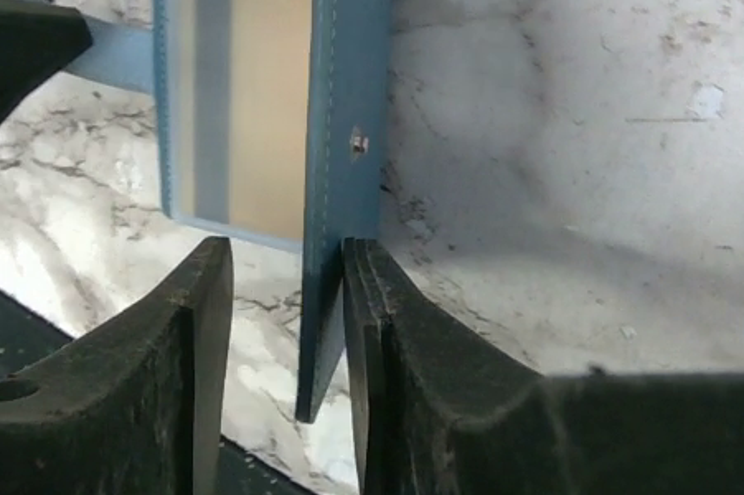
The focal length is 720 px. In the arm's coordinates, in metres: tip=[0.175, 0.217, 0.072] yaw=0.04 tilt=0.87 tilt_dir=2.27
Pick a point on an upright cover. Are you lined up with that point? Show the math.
Upright cover: pixel (352, 78)
Going straight down, the gripper lands at: (306, 243)
Offset right in the image ≈ 0.000 m
Offset up in the image ≈ 0.034 m
Image right, in the arm's axes = (cos(yaw), sin(yaw)) = (cos(0.04), sin(0.04)) = (0.999, 0.040)
Image up, in the arm's axes = (-sin(yaw), cos(yaw)) = (-0.040, 0.999)
Move = offset right × image right + offset up × image up = 0.000 × (0.999, 0.040) + 0.034 × (-0.040, 0.999) = (-0.001, 0.034) m
Target = tip + move = (0.175, 0.217) + (-0.001, 0.034) = (0.174, 0.251) m
Distance to move = √((-0.001)² + 0.034²) = 0.034 m
Lined up (within 0.02 m)? 0.034 ≥ 0.02, so no
